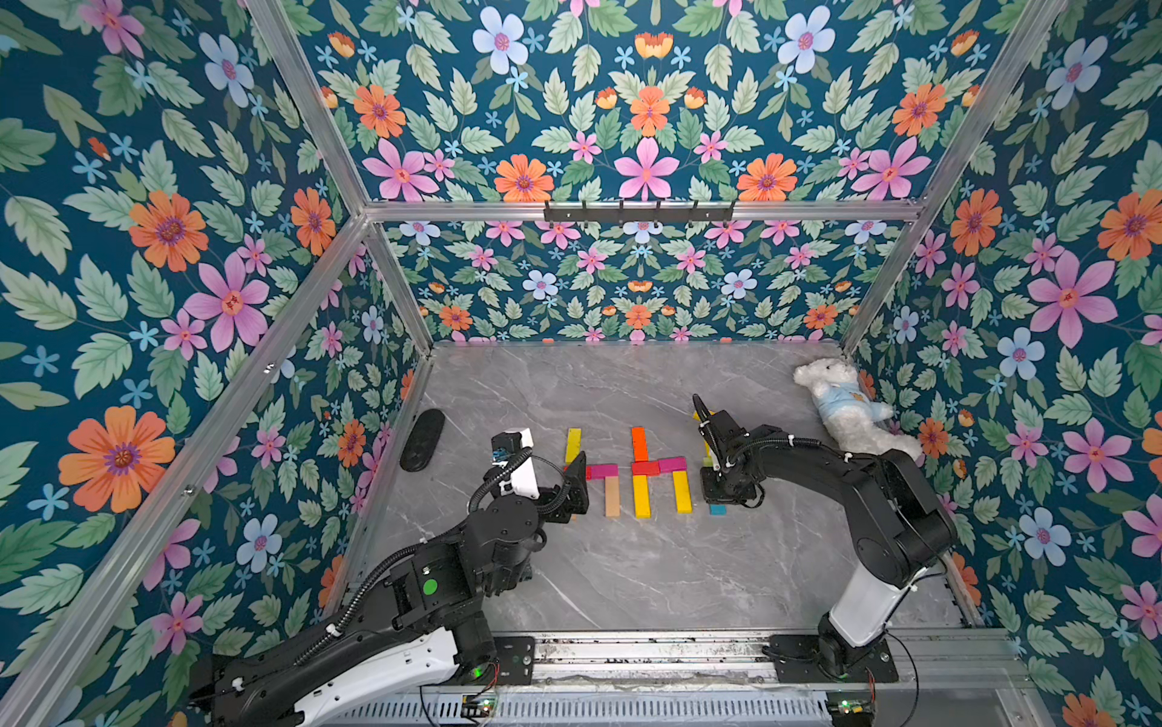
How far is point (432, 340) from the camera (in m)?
1.267
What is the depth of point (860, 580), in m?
0.572
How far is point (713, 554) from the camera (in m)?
0.869
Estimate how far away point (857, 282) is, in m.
1.113
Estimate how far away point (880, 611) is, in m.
0.566
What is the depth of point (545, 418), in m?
1.079
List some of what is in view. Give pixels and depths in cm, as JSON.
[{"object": "orange block", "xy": [640, 440], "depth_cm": 102.6}, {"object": "long yellow block", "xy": [574, 438], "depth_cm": 102.5}, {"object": "yellow block", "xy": [640, 484], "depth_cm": 95.2}, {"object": "natural wood block", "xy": [613, 484], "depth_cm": 95.3}, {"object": "black oval remote", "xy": [419, 449], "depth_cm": 98.0}]
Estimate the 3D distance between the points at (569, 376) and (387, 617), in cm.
76.1
